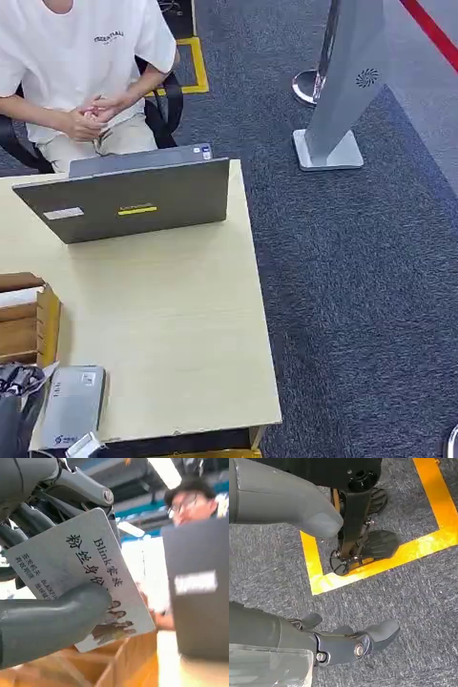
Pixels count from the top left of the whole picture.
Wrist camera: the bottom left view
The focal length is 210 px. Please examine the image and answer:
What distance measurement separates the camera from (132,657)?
0.20 meters

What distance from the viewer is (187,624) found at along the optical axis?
37.0 cm

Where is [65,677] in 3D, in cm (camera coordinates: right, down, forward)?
(-4.4, 9.3, 17.6)

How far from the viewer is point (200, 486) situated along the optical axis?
688 mm

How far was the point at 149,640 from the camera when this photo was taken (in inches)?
9.64

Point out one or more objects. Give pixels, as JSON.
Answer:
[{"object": "white card", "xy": [84, 576]}]

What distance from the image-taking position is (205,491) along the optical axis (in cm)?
68.9

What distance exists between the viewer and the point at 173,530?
1.179 ft

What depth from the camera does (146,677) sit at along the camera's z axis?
0.752ft

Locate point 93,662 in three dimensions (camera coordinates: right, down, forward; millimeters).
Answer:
(-20, 87, 197)

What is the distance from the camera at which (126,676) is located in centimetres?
18.8
